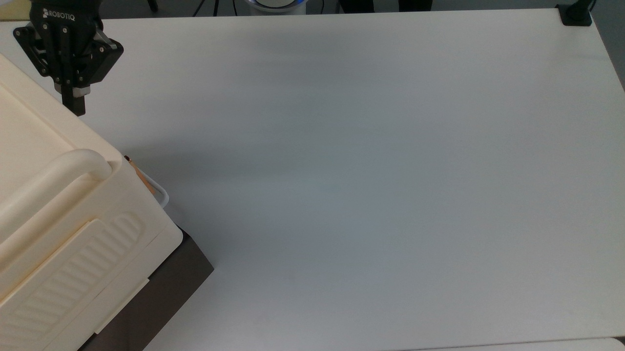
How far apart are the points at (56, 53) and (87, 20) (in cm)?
5.8
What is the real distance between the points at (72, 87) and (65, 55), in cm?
3.9
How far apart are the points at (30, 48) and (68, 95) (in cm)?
6.3
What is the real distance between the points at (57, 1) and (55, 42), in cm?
5.6
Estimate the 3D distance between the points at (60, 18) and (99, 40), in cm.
4.6
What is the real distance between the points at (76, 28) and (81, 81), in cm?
5.7
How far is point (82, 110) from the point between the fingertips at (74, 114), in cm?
1.5
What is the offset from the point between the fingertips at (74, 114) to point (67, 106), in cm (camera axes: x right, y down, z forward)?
-0.2, -0.8, -1.4
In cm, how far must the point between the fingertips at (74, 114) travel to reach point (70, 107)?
1.7
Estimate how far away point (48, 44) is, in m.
0.48
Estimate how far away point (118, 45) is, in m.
0.48
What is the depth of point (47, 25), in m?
0.47
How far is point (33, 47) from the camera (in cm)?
49.0
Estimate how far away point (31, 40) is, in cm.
49.2
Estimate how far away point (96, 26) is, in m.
0.47
